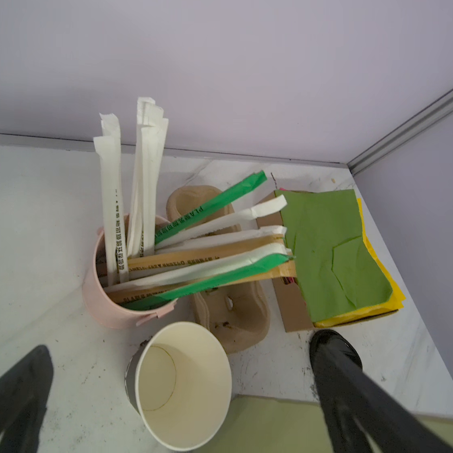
Tell me how far the end effector's fingertips are from the lidless cup at [185, 387]. No need to be exact.
237 mm
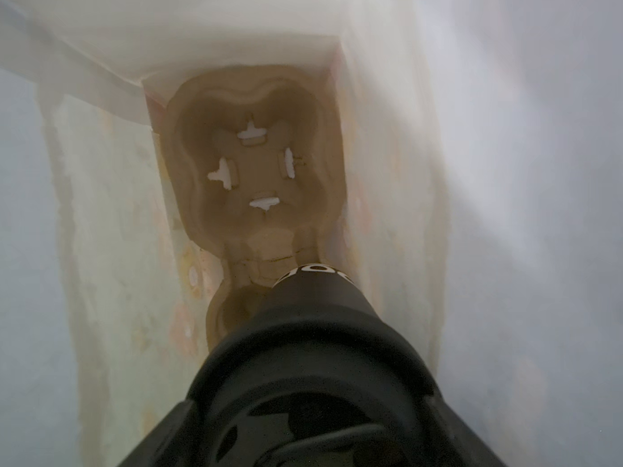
Tell me how far the end effector's fingertips are from the lid at [310, 452]. No need to be exact.
13 mm
